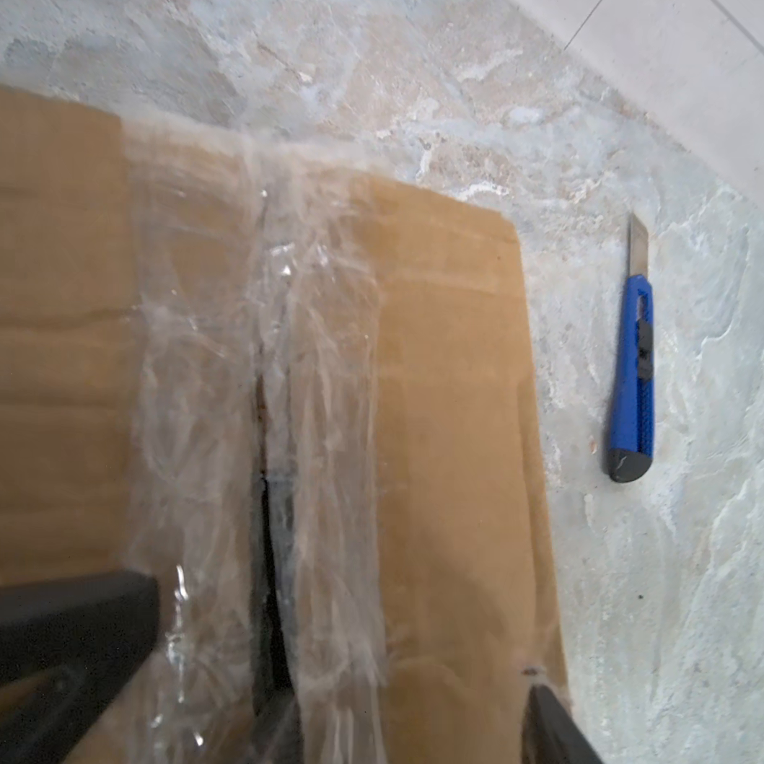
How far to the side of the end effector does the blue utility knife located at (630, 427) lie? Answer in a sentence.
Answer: It's 160 mm right.
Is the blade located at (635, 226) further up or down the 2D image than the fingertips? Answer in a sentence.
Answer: The blade located at (635, 226) is further up in the 2D image.
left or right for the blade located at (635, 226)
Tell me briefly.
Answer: Right.
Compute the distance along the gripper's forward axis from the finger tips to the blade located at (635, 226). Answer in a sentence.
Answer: The blade located at (635, 226) is 363 mm ahead.
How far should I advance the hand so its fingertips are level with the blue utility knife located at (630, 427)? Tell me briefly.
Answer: Around 242 mm to go.
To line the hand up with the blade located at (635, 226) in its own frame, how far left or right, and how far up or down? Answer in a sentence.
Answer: Go 192 mm right and 55 mm up.
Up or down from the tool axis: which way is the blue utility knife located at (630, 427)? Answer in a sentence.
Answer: Go down.
